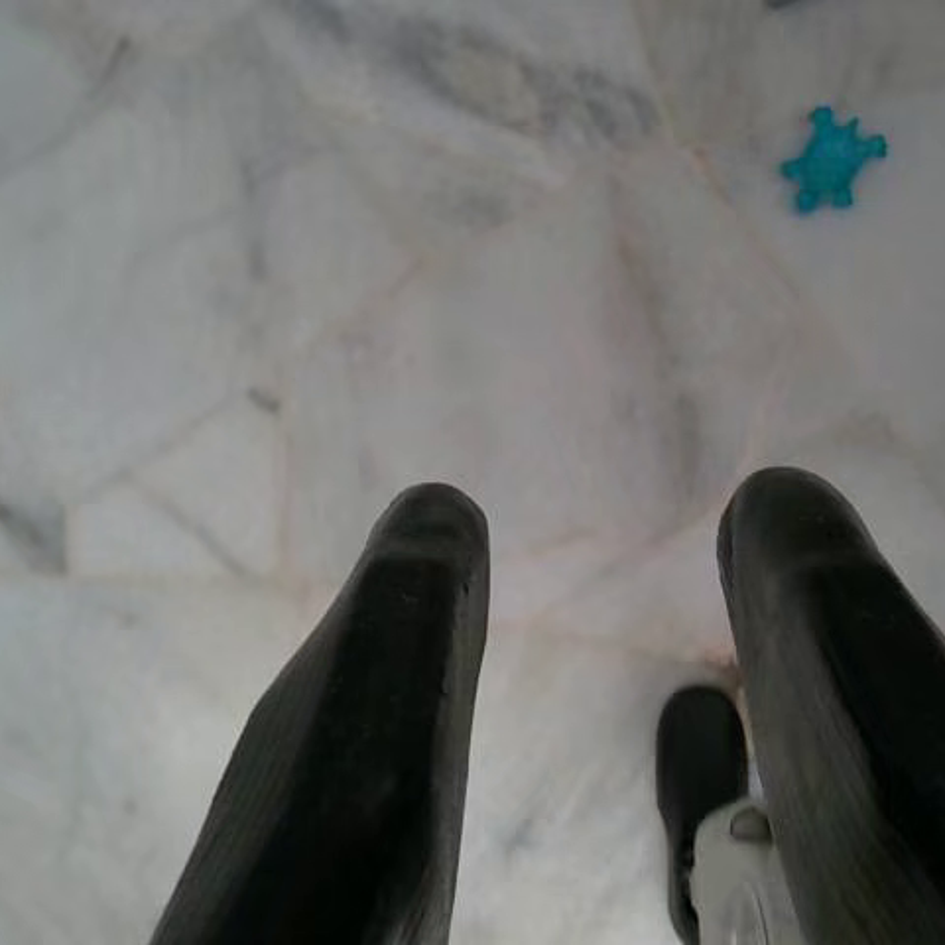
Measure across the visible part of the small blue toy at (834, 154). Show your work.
True size ~ 8.8 cm
Edge pixels: (799, 209), (857, 120)
Size in the image = sqrt((857 - 799)**2 + (209 - 120)**2) = 106 px
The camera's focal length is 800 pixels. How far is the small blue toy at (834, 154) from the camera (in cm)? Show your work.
Distance = focal length * true size / size in the image = 800 * 8.8 / 106 = 66.4 cm
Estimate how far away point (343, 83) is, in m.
0.738
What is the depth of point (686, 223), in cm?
69.3
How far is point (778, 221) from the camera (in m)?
0.689
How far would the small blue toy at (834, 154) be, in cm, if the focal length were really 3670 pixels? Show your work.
Distance = focal length * true size / size in the image = 3670 * 8.8 / 106 = 304.7 cm
